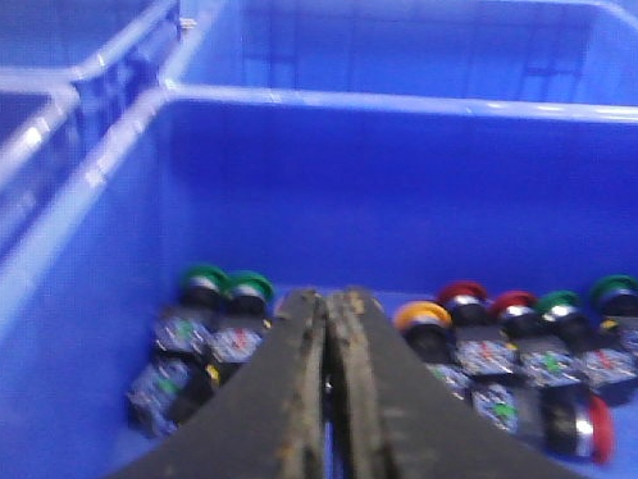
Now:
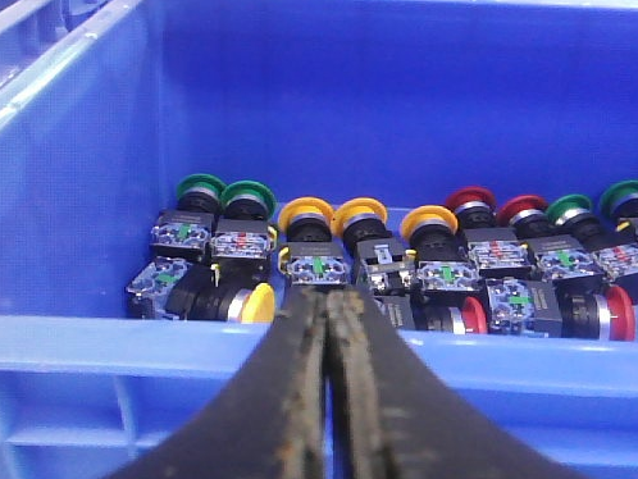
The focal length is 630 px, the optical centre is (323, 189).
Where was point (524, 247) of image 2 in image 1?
[512, 350]
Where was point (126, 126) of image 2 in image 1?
[132, 240]
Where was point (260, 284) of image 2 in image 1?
hidden
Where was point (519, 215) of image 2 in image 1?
[509, 311]
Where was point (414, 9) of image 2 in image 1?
[409, 118]
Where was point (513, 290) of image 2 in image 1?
[499, 398]
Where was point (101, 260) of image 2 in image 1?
[106, 379]
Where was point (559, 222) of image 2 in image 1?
[546, 318]
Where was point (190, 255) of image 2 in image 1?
[190, 358]
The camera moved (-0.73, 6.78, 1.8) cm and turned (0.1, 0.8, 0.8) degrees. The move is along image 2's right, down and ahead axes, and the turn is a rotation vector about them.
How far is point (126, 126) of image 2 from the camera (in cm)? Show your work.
Match in image 1: (132, 240)
Lens distortion: small
Without the rotation = (132, 240) rotated by (-0.1, -0.8, -0.8) degrees = (123, 244)
Parallax in y = 244 - 126 = 118 px
Pixels from centre = 244 - 189 = 55 px
Depth = (focal length · move down - pixels from centre · move ahead) / parallax = (630 · 6.78 - 55 · 1.8) / 118 = (4271.4 - 99) / 118 = 4172.4 / 118 = 35.4 cm
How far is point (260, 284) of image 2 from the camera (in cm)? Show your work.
Match in image 1: hidden, so can't triangulate
Depth by eye ≈ 36.2 cm
